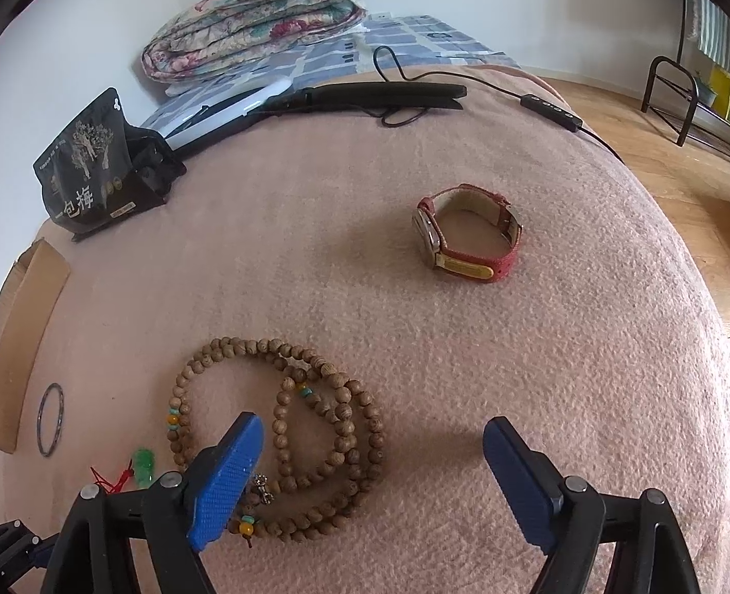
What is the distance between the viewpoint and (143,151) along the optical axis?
0.246 metres

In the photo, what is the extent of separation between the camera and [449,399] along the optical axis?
12.6 centimetres

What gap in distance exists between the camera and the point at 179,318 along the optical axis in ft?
0.594

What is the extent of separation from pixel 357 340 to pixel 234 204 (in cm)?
16.8

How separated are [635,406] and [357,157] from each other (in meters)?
0.251

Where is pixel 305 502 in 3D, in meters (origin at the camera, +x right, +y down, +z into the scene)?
(-0.025, 0.084, 0.110)

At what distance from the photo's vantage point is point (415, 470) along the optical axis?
0.112 m

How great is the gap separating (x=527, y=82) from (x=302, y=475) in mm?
478

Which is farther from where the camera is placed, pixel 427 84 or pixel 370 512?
pixel 427 84

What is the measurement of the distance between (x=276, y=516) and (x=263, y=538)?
0.014m

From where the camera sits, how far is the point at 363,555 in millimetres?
96

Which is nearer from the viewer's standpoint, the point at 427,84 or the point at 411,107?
the point at 427,84

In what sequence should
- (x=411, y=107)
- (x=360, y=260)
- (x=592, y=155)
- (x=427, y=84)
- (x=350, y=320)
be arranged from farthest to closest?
(x=411, y=107) → (x=427, y=84) → (x=592, y=155) → (x=360, y=260) → (x=350, y=320)

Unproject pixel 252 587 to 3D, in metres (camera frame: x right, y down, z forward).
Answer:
(-0.052, 0.128, 0.090)

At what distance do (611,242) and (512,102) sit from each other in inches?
8.35

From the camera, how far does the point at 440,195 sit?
0.170 metres

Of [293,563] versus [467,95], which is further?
[467,95]

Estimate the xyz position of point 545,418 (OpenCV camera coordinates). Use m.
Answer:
(0.077, 0.050, 0.112)

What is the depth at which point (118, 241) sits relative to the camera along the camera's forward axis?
268 mm

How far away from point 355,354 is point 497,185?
0.148 meters

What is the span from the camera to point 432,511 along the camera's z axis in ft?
0.332

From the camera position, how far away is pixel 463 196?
172 millimetres

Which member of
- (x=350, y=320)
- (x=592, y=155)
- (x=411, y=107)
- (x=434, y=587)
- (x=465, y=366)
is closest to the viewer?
(x=434, y=587)
